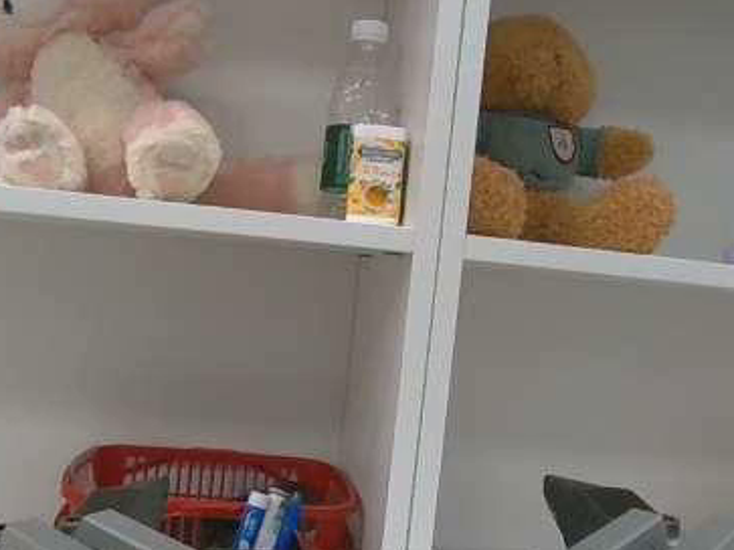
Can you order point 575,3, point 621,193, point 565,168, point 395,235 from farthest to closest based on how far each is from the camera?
point 575,3
point 565,168
point 621,193
point 395,235

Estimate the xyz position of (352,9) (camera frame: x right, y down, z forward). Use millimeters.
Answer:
(-16, -270, 815)

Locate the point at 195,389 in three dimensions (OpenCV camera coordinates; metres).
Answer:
(-0.176, 0.116, 0.793)

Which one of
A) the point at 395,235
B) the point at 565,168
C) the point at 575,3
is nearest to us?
the point at 395,235

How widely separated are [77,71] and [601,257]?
45.3 cm

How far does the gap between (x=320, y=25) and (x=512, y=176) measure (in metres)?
0.293

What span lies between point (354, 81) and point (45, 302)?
1.220 feet

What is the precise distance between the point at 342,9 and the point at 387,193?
28.2 centimetres

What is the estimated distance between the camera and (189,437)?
792 mm

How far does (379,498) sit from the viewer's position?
2.033 feet

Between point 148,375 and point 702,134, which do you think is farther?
point 702,134

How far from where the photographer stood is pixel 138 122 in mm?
624

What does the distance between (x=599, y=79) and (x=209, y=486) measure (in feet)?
1.930

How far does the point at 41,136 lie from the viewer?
1.910ft

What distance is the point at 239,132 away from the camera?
79.8 cm

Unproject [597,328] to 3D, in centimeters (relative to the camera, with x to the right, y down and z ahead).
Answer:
(24.6, 5.8, 86.6)

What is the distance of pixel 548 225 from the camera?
0.716m

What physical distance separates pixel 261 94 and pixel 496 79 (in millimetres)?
231

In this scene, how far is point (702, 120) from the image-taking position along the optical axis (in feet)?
2.904

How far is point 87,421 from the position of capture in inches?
30.49

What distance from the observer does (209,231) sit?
0.572 m

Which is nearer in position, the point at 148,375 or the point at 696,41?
the point at 148,375
